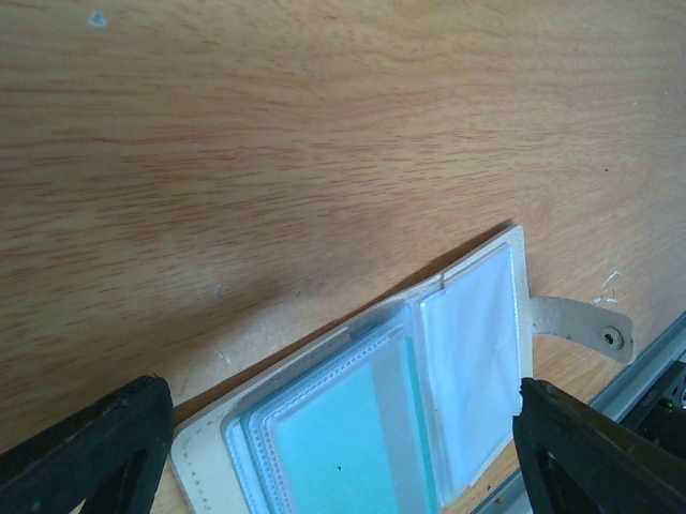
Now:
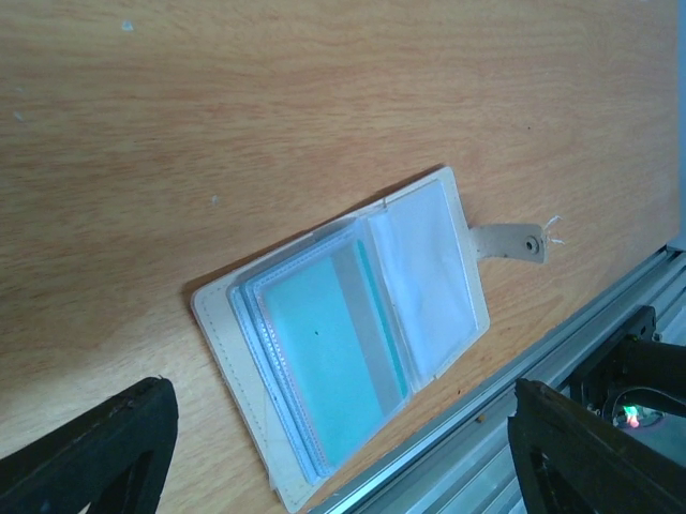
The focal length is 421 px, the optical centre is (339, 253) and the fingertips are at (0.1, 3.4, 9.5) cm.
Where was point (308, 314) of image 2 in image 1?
[331, 443]
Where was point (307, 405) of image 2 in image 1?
out of view
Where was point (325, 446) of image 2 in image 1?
out of view
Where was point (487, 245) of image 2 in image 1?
[546, 320]
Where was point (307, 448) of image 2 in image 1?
out of view
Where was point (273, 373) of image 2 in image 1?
out of view
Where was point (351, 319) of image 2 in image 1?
[383, 439]
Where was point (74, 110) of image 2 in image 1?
out of view
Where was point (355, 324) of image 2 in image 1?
[388, 445]
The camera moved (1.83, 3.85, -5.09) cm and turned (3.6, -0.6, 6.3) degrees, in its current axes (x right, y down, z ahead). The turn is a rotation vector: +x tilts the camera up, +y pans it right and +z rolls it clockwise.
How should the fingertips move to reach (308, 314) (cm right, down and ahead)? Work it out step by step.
Same point in image 1: (331, 443)
Lens distortion: small
With the camera's turn undone = (331, 443) rotated by (-3.6, 0.6, -6.3) degrees = (358, 475)
Disparity in y = 475 - 314 = 161 px
Pixels from centre = 475 - 253 = 222 px
Depth = (focal length * move down - pixels from centre * move ahead) / disparity = (421 * 3.85 - 222 * (-5.09)) / 161 = (1620.85 - (-1129.98)) / 161 = 2750.83 / 161 = 17.1 cm
Right of the camera = (x - centre x) * depth / focal length = (308 - 339) * 17.1 / 421 = -1.3 cm
Down from the camera = (y - centre y) * depth / focal length = (314 - 253) * 17.1 / 421 = 2.5 cm
From the fingertips = (right, down, depth) - fingertips = (-1.3, 2.5, 17.1) - (0.1, 3.4, 9.5) = (-1.4, -0.9, 7.6) cm
Would closing now pinch that exact spot? no
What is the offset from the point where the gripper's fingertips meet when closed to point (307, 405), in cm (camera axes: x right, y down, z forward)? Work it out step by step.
Same point in image 1: out of view, so can't triangulate
Estimated depth ~ 17.1 cm
Right of the camera = (x - centre x) * depth / focal length = (307 - 339) * 17.1 / 421 = -1.3 cm
Down from the camera = (y - centre y) * depth / focal length = (405 - 253) * 17.1 / 421 = 6.2 cm
From the fingertips = (right, down, depth) - fingertips = (-1.3, 6.2, 17.1) - (0.1, 3.4, 9.5) = (-1.4, 2.8, 7.6) cm
Would closing now pinch that exact spot? no
